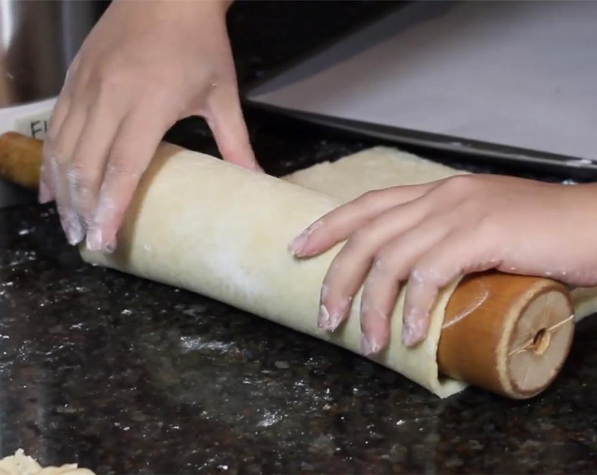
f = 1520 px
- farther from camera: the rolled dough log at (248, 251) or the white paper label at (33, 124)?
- The white paper label
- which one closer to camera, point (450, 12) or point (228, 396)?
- Point (228, 396)
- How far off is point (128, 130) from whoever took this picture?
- 981 millimetres
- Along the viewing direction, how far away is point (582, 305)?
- 923 millimetres
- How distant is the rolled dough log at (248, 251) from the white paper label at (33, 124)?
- 275 millimetres
